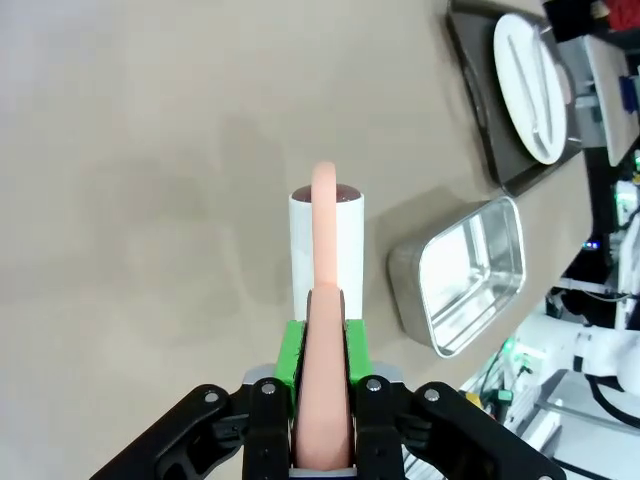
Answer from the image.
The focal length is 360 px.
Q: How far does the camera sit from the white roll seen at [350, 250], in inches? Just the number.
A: 7.8
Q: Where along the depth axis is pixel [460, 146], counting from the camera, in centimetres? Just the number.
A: 41.3
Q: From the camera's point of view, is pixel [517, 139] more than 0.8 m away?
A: no
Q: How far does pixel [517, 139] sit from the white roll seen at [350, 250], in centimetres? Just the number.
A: 43.7
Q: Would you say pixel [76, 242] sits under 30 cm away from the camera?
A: yes
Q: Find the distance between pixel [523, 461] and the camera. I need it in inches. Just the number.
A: 2.7
